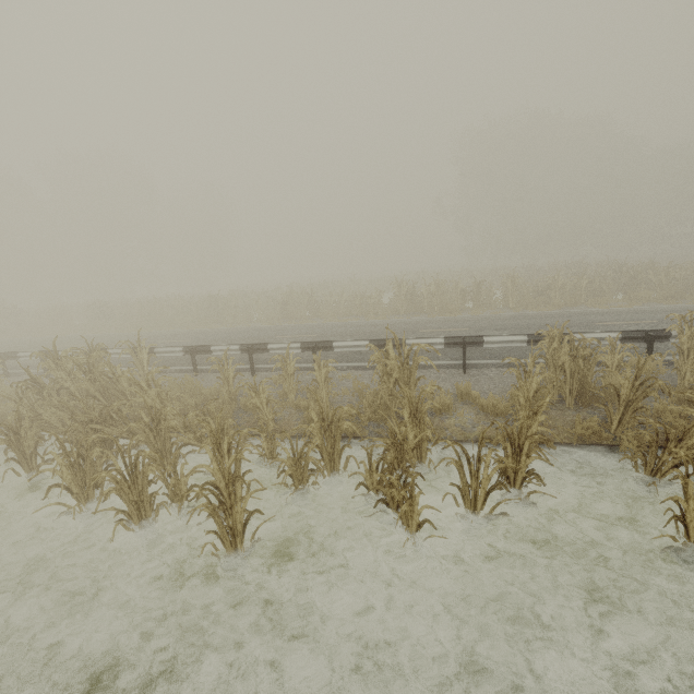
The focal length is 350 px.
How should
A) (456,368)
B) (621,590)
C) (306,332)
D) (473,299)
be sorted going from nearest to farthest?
(621,590) < (456,368) < (306,332) < (473,299)

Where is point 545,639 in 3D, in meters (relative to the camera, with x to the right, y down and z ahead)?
(2.02, 2.98, 3.55)

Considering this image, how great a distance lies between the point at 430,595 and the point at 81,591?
178 inches

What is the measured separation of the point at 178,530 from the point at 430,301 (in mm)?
15960

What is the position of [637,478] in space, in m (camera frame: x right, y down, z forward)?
(4.23, 1.91, 5.07)

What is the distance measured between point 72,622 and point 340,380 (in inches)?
256

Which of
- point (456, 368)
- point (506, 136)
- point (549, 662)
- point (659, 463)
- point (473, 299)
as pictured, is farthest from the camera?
point (506, 136)

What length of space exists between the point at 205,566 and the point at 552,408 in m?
6.50

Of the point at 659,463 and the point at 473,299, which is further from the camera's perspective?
the point at 473,299

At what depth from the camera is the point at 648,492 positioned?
484 centimetres

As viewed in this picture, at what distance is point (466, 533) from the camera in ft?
16.4

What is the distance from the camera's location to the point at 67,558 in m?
5.20

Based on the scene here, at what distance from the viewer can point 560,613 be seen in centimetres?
379

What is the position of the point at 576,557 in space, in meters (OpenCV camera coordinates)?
(2.93, 2.68, 4.45)

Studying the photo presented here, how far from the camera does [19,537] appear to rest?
573 centimetres

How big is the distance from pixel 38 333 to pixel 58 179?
27800 mm

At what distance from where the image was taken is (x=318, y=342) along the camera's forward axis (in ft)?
33.0

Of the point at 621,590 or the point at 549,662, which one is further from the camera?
the point at 621,590

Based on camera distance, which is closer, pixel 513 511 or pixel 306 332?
pixel 513 511

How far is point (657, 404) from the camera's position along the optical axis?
6071mm
